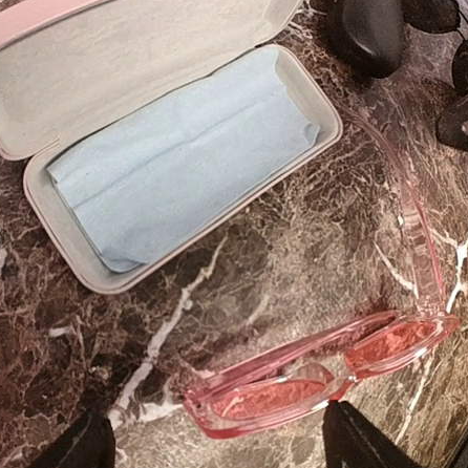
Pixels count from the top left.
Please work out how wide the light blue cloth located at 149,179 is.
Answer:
Around 6.0 centimetres across.
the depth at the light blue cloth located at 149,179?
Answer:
Depth: 16.0 centimetres.
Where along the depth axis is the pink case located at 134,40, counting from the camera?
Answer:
13.4 centimetres.
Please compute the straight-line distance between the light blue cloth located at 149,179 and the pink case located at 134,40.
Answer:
Somewhere around 6.3 centimetres.
